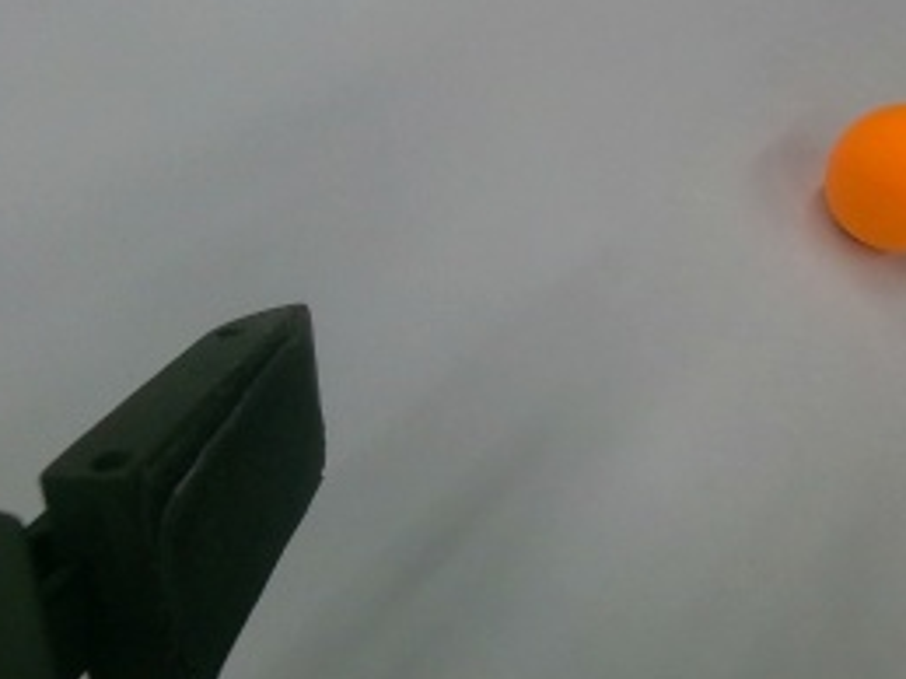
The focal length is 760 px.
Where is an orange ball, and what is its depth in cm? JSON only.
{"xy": [904, 180], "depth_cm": 19.4}
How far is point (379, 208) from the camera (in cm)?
19.6
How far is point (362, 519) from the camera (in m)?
0.156
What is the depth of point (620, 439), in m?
0.175
